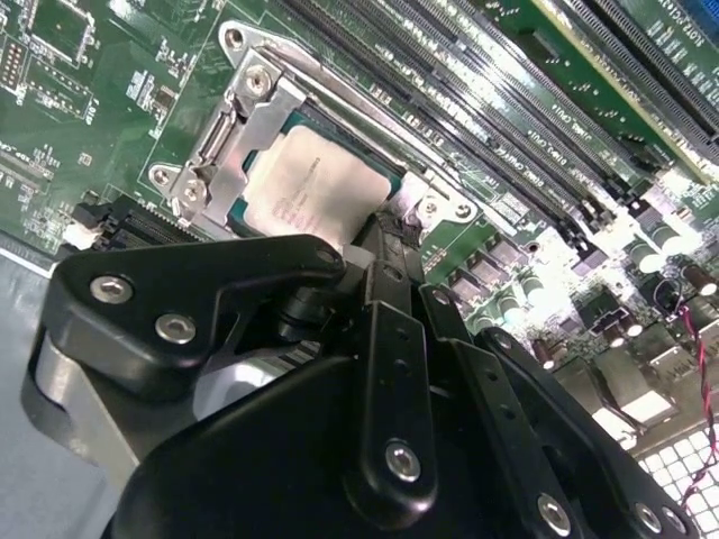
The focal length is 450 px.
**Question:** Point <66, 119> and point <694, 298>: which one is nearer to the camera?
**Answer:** point <66, 119>

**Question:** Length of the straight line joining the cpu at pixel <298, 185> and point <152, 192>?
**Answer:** 57 mm

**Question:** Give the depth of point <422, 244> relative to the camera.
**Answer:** 170 mm

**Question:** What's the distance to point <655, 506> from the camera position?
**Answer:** 81 mm

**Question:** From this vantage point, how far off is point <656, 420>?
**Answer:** 176 mm

